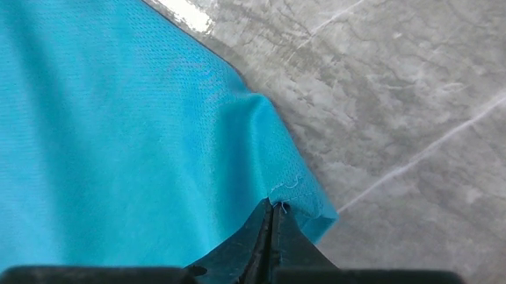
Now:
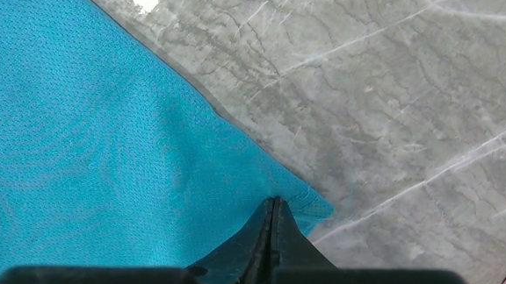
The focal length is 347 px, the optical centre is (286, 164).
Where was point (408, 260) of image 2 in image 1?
[466, 205]
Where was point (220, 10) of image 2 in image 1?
out of view
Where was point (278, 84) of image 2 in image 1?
[310, 43]
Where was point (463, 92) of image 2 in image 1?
[499, 23]
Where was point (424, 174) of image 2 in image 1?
[469, 113]
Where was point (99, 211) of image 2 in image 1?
[173, 176]
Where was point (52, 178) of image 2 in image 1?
[134, 151]
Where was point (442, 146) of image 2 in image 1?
[485, 82]
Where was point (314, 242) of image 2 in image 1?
[366, 191]
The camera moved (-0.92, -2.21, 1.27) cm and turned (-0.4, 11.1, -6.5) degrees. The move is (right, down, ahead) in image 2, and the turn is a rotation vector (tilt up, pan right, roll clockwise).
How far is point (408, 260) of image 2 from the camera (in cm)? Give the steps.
Same point in image 1: (466, 205)
Lens distortion: small
Without the rotation = (466, 205) rotated by (0.4, -11.1, 6.5) degrees = (383, 215)
Shift in y = 215 - 260 = -45 px
Pixels from centre = 215 - 164 = 51 px
Depth = (focal length × move down - pixels from centre × move ahead) / shift = (347 × (-2.21) - 51 × 1.27) / (-45) = (-766.87 - 64.77) / (-45) = -831.64 / (-45) = 18.5 cm
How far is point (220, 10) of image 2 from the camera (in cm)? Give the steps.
Same point in image 1: out of view, so can't triangulate
Depth by eye ≈ 12.3 cm
